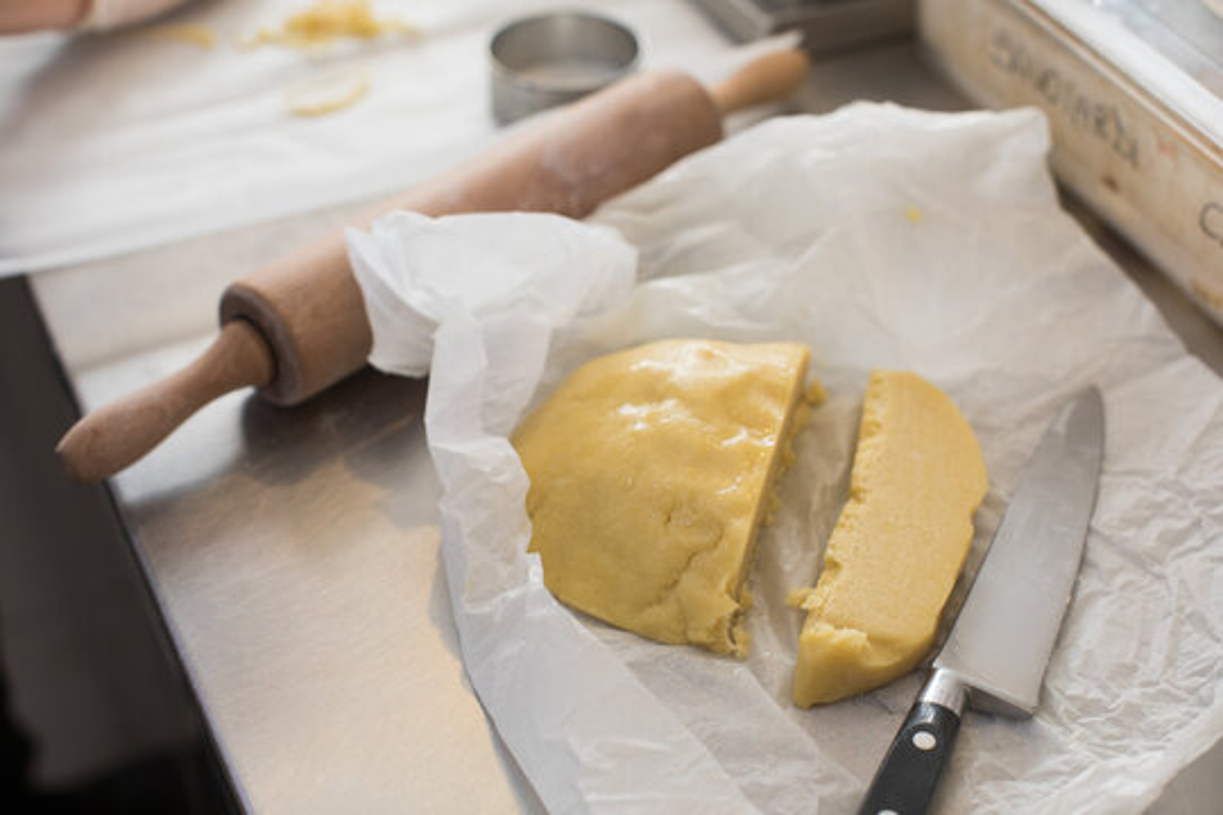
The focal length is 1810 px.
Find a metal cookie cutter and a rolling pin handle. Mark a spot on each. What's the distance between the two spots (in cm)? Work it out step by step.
Metal cookie cutter: pixel (556, 59), depth ≈ 100.8 cm
Rolling pin handle: pixel (164, 404), depth ≈ 74.6 cm
Difference in the image plane ≈ 24.6 cm
Depth difference = 100.8 - 74.6 = 26.2 cm
Straight-line distance = sqrt(difference in the image plane^2 + depth difference^2) = sqrt(24.6^2 + 26.2^2) = 35.9 cm
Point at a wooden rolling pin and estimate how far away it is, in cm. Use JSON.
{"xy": [322, 288], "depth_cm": 77.1}
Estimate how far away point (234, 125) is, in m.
0.986
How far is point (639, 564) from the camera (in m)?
0.704
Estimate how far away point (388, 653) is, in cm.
70.5
